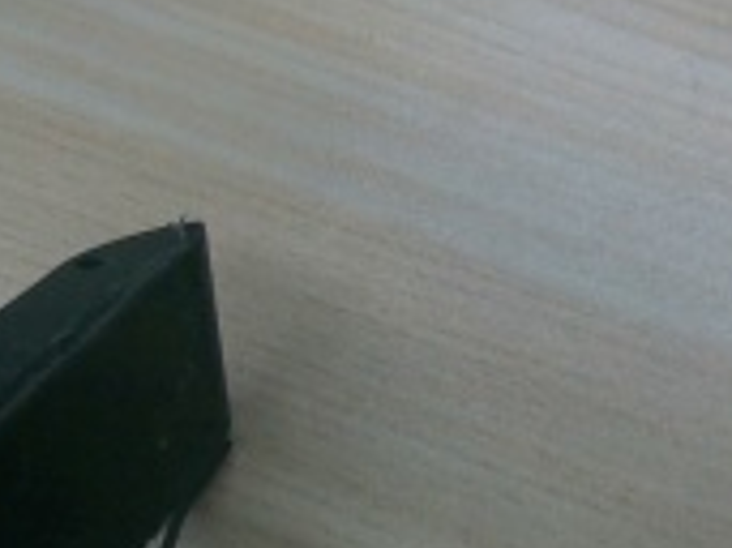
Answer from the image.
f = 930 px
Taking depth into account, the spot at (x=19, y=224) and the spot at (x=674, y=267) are 78 mm apart.
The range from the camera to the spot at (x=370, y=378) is 106 mm.
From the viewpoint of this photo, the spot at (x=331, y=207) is 115 mm away.
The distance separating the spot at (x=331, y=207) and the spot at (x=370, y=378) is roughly 22 mm.
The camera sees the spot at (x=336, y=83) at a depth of 122 mm.
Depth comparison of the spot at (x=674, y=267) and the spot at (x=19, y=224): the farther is the spot at (x=19, y=224).
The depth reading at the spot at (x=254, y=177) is 119 mm.
